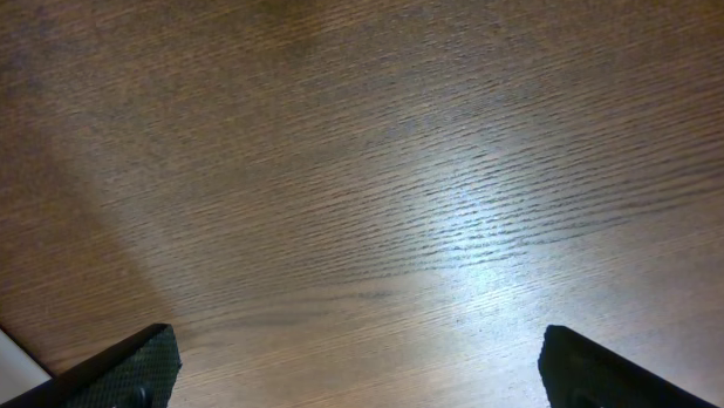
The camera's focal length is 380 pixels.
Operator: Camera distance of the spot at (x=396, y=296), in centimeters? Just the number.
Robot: 20
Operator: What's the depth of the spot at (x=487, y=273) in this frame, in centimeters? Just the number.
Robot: 20
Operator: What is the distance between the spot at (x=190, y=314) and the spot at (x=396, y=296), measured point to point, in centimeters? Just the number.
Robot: 11
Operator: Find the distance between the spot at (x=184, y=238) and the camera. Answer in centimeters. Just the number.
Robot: 17
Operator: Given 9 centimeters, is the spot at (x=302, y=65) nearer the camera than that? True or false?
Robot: false
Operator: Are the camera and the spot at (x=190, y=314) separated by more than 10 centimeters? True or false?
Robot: true
